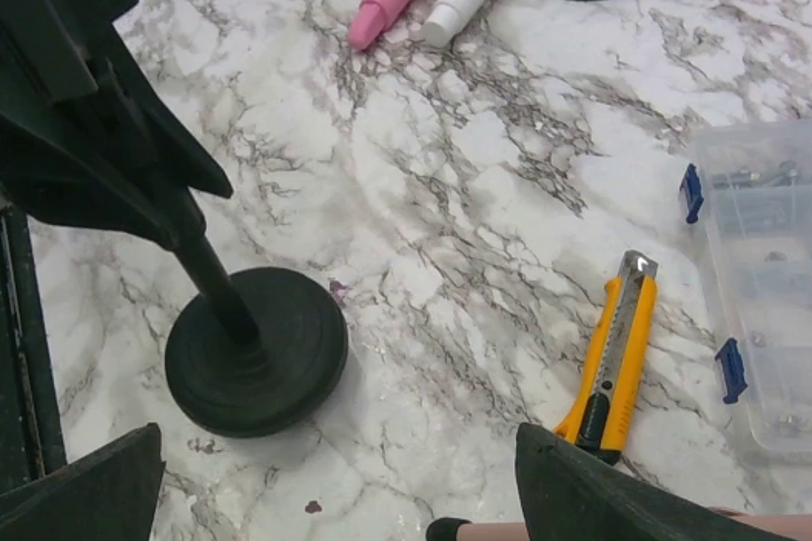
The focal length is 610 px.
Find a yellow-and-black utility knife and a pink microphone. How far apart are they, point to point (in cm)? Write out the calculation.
Yellow-and-black utility knife: pixel (595, 426), depth ≈ 31.6 cm
Pink microphone: pixel (373, 25), depth ≈ 50.8 cm
Gap in the image plane ≈ 33.8 cm
Depth gap = 50.8 - 31.6 = 19.2 cm
Distance = √(gap in the image plane² + depth gap²) = √(33.8² + 19.2²) = 38.9 cm
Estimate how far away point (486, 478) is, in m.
0.334
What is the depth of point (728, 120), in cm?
41.5
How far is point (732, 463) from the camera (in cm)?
31.2
